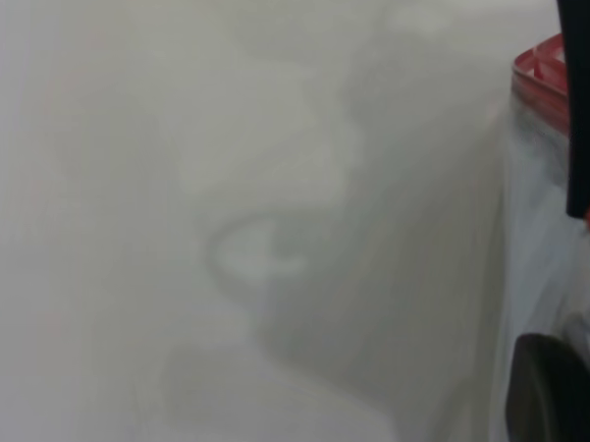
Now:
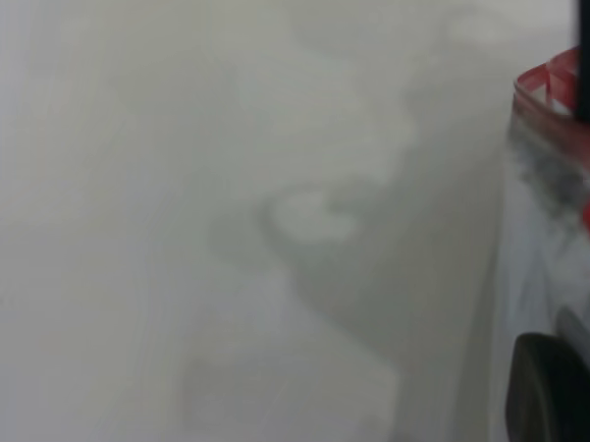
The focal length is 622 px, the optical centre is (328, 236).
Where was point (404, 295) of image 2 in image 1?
[365, 313]
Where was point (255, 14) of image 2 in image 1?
[195, 25]
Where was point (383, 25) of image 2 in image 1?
[329, 26]
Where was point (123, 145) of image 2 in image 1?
[65, 178]
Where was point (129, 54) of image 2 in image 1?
[66, 79]
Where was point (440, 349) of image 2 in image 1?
[405, 367]
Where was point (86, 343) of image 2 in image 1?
[37, 396]
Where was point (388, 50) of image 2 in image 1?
[335, 52]
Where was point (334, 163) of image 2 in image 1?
[286, 178]
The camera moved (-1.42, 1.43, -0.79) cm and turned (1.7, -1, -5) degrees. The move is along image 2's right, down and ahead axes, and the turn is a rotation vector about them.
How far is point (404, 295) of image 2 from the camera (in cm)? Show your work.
In image 1: (365, 313)
Lens distortion: small
With the camera's turn undone = (365, 313) rotated by (-1.7, 1, 5) degrees = (368, 335)
Parallax in y = 335 - 295 = 40 px
Pixels from centre = 335 - 236 = 99 px
Depth = (focal length * move down - pixels from centre * move ahead) / parallax = (622 * 1.43 - 99 * (-0.79)) / 40 = (889.46 - (-78.21)) / 40 = 967.67 / 40 = 24.2 cm
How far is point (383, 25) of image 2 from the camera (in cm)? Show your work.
In image 1: (329, 26)
Lens distortion: small
With the camera's turn undone = (329, 26) rotated by (-1.7, 1, 5) degrees = (357, 48)
Parallax in x = 357 - 383 = -26 px
Pixels from centre = 357 - 328 = 29 px
Depth = (focal length * move right - pixels from centre * move ahead) / parallax = (622 * (-1.42) - 29 * (-0.79)) / (-26) = (-883.24 - (-22.91)) / (-26) = -860.33 / (-26) = 33.1 cm
